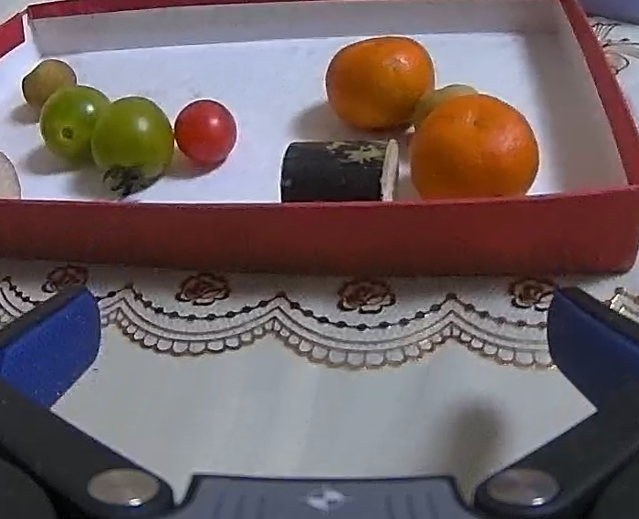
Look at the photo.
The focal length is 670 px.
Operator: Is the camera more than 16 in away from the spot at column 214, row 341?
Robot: No
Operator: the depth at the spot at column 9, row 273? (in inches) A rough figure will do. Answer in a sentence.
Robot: Seen from the camera, the spot at column 9, row 273 lies at a depth of 9 in.
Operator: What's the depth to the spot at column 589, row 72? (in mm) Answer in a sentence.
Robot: The distance from the camera to the spot at column 589, row 72 is 261 mm.
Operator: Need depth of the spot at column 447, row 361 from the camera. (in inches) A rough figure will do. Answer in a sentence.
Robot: The spot at column 447, row 361 lies at roughly 7 in from the camera.
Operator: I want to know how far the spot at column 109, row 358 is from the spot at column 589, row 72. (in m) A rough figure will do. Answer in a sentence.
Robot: The spot at column 109, row 358 and the spot at column 589, row 72 sit about 0.21 m from each other.
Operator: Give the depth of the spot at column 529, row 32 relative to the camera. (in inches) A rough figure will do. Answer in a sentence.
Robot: The spot at column 529, row 32 has a depth from the camera of 13 in.
